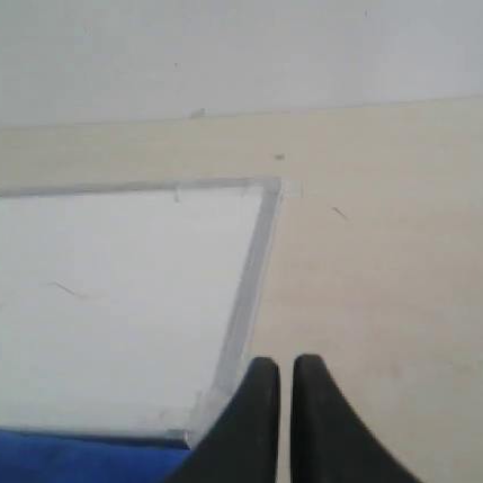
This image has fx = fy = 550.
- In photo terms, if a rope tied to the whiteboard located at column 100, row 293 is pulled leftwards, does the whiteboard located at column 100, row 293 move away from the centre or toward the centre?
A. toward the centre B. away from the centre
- B. away from the centre
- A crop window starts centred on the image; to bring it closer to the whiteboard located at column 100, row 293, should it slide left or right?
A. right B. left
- B. left
